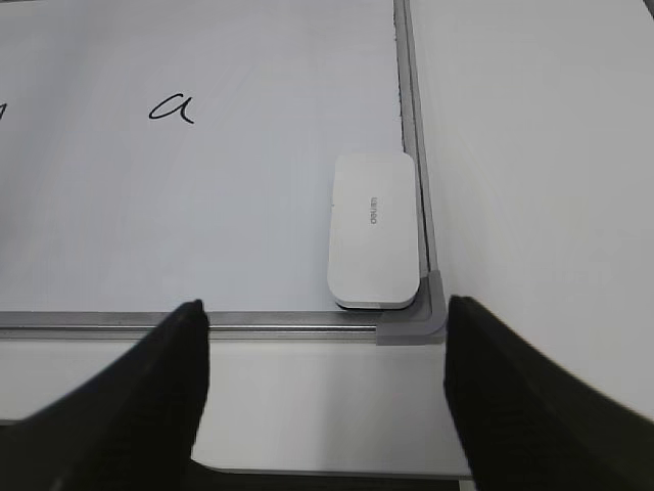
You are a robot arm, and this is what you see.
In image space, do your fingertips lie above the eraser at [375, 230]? no
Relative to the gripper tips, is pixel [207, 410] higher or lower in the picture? lower
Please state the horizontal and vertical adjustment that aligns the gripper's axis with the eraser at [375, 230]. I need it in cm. 3.9 centimeters right and 7.2 centimeters down
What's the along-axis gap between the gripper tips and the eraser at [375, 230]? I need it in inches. 8.4 inches
